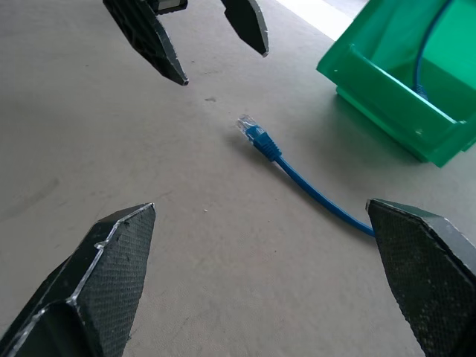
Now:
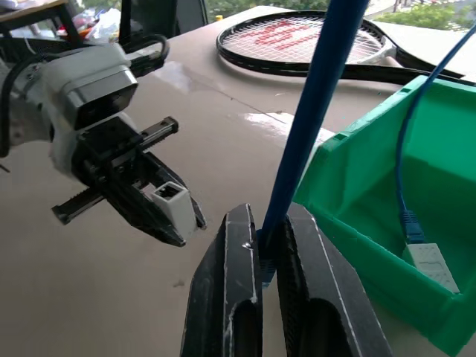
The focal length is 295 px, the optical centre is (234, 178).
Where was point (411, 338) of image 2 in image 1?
[399, 167]
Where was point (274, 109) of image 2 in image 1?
out of view
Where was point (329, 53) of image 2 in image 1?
moved
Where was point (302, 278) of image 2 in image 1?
on the gripper
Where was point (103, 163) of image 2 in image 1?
out of view
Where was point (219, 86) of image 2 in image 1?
out of view
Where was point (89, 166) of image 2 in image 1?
out of view
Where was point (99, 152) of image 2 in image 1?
out of view
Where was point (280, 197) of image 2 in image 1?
on the gripper
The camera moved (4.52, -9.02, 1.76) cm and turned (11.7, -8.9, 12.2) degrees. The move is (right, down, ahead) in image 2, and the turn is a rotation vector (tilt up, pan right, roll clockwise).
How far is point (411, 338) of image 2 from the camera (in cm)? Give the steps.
Same point in image 1: (399, 167)
Lens distortion: small
Without the rotation = (399, 167) rotated by (-11.7, 8.9, -12.2) degrees = (465, 185)
Parallax in y = 185 − 338 = -153 px
Pixels from centre = 185 − 178 = 7 px
Depth = (focal length × move down − pixels from centre × move ahead) ÷ parallax = (295 × (-9.02) − 7 × 1.76) ÷ (-153) = (-2660.9 − 12.32) ÷ (-153) = -2673.22 ÷ (-153) = 17.5 cm
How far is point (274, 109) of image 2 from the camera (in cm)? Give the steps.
Same point in image 1: out of view, so can't triangulate
Depth by eye ≈ 41.9 cm
